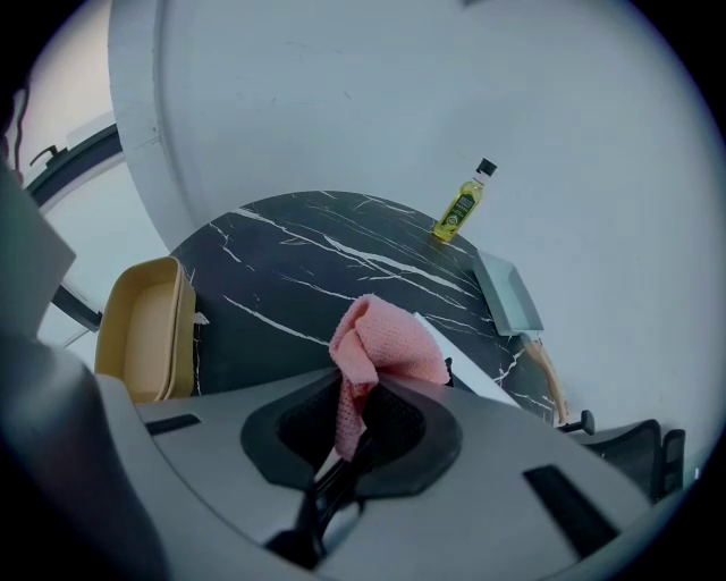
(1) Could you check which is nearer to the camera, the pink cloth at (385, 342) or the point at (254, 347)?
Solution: the pink cloth at (385, 342)
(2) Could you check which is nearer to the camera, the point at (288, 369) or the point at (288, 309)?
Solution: the point at (288, 369)
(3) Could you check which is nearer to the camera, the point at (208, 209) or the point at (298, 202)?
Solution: the point at (298, 202)
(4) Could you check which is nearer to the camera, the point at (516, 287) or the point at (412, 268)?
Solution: the point at (412, 268)
